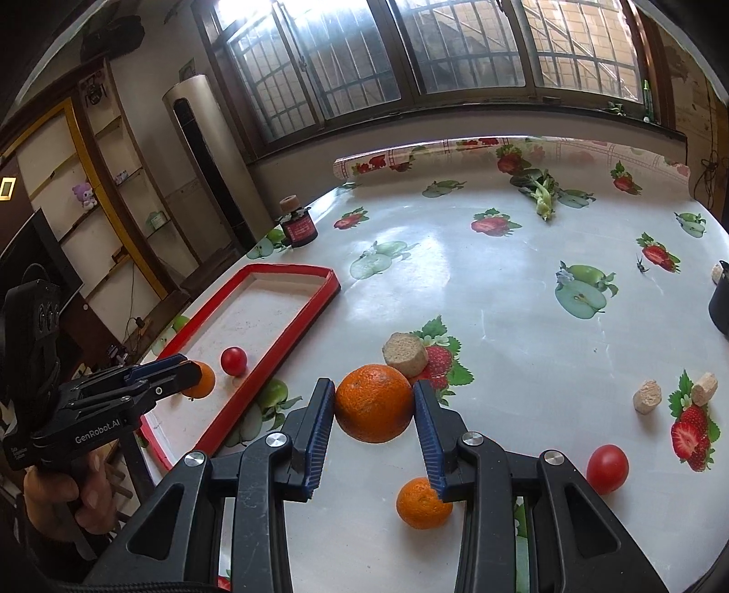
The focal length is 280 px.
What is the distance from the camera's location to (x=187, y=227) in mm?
1749

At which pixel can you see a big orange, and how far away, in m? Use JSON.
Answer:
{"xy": [374, 404], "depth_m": 0.110}

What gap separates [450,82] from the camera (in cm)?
103.8

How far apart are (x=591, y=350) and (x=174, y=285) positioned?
2324 millimetres

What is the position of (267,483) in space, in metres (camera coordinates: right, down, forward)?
(-0.025, 0.041, 0.055)

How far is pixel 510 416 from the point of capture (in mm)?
181

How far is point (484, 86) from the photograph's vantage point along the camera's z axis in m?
0.990

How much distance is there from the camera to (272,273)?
42.0 cm

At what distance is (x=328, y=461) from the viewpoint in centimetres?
19.8

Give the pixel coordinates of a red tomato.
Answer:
[607,469]

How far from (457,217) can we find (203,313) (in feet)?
1.409

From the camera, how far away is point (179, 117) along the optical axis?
1186 mm

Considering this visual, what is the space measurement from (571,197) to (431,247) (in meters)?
0.296

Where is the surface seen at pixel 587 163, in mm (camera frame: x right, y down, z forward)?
(453, -317, 391)

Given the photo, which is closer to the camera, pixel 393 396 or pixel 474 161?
pixel 393 396

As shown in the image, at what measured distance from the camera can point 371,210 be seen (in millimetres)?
528

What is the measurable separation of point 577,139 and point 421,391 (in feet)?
2.025

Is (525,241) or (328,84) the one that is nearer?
(525,241)

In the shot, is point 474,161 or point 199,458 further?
point 474,161
